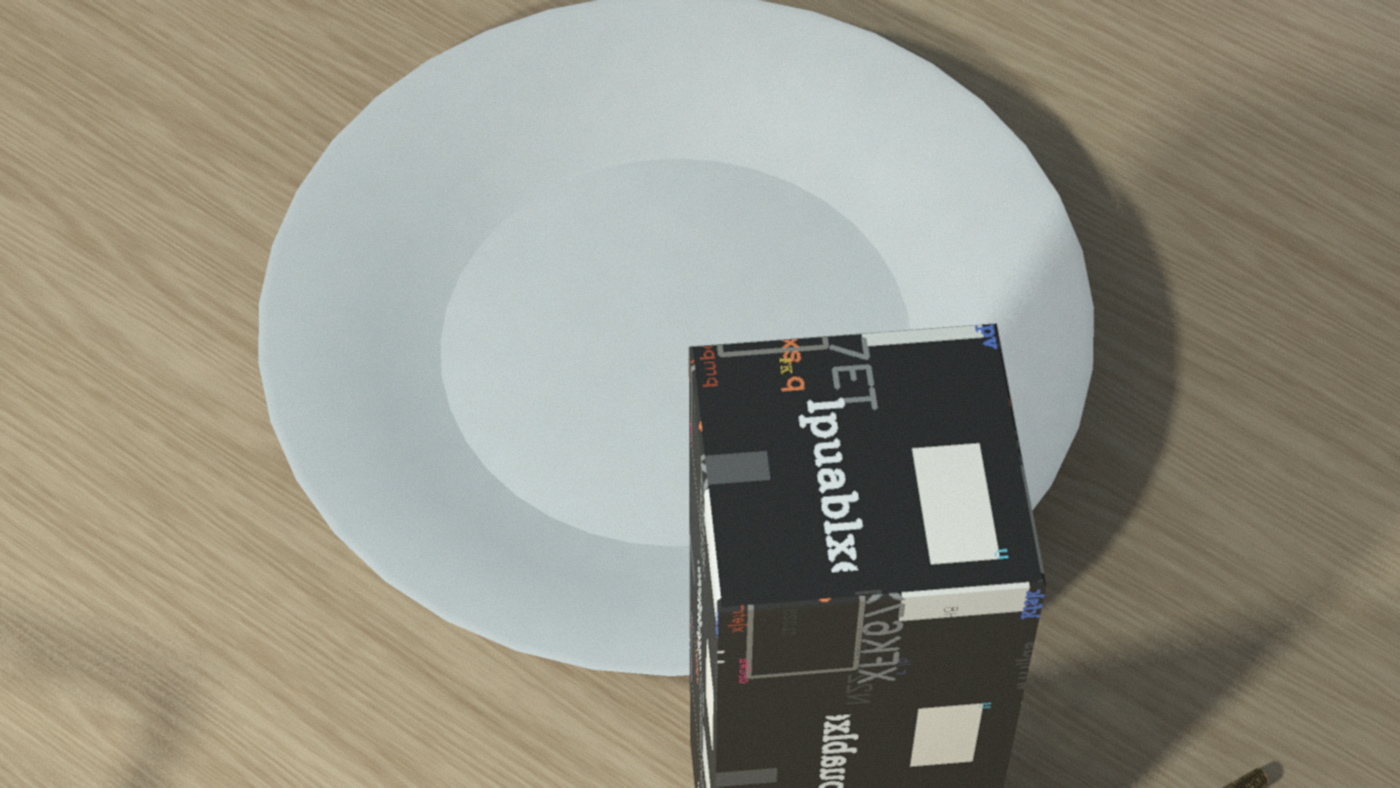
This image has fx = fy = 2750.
- depth reading for the box @ [858, 562] (cm): 59.4
- the point at [922, 684] compared to the point at [507, 442], nearer: point at [922, 684]
- the plate @ [585, 273] depth (from camera) (cm): 88.2
- depth of the point at [960, 289] (cm): 87.2
- the point at [997, 192] depth estimate (cm): 88.1
- distance from the box @ [858, 562] to the plate @ [585, 273] (cm): 30.6
- sensor-to-point at [464, 602] distance (cm): 79.4
